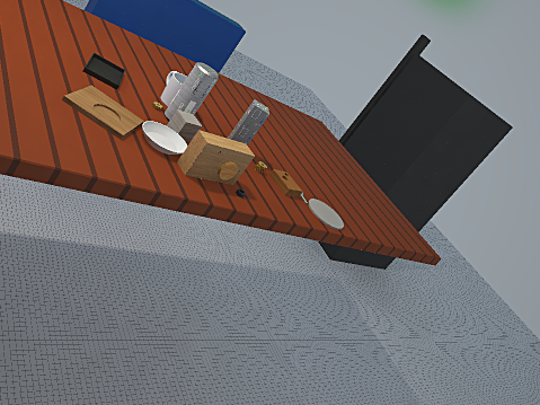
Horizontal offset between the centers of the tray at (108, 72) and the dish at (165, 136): 23.0 centimetres
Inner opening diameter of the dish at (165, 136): 8.9 centimetres
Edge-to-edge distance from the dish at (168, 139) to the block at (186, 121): 1.1 centimetres
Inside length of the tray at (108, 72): 9.5 centimetres
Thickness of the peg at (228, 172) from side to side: 3.8 centimetres
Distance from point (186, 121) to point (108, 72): 21.3 centimetres
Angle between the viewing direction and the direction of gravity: 67 degrees
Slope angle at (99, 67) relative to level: 1 degree
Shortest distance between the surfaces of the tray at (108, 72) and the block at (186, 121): 12.0 centimetres
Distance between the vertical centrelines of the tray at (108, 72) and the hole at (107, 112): 19.2 centimetres
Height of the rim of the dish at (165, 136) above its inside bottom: 1.5 centimetres
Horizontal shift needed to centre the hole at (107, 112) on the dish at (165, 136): 10.9 centimetres
